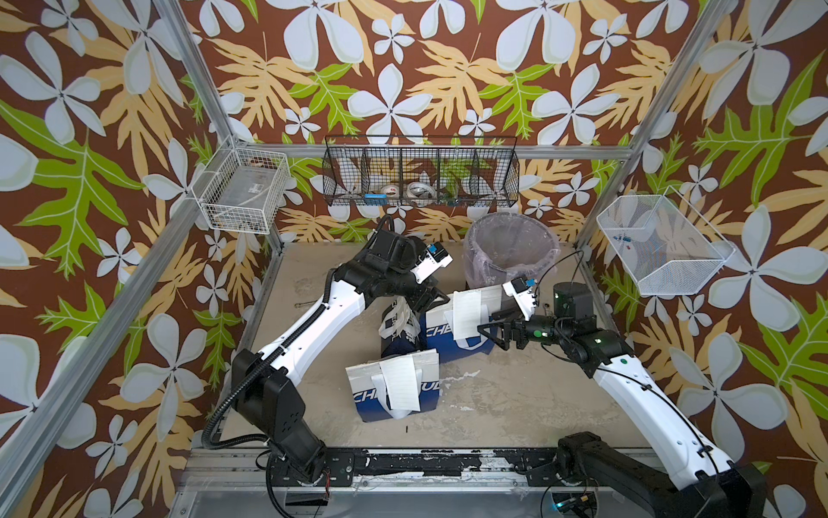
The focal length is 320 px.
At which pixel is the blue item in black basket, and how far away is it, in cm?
(371, 198), 91.8 cm
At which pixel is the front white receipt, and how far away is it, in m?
(399, 374), 0.678 m
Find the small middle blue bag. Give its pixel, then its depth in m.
(400, 343), 0.843 m
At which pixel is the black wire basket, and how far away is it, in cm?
(365, 170), 98.5 cm
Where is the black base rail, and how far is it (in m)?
(541, 466), 0.756 m
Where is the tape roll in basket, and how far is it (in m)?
(420, 192), 0.989 m
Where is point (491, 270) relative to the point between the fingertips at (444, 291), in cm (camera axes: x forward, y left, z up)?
5.1, -12.7, 5.2
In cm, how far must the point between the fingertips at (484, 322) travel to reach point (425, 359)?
17.0
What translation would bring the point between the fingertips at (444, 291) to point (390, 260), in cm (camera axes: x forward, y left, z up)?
-13.8, 11.9, 6.7
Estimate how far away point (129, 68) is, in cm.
60.8
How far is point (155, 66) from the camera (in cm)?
67.5
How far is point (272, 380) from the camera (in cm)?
42.4
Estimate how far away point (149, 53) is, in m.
0.661
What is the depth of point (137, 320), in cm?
62.3
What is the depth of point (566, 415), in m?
0.835
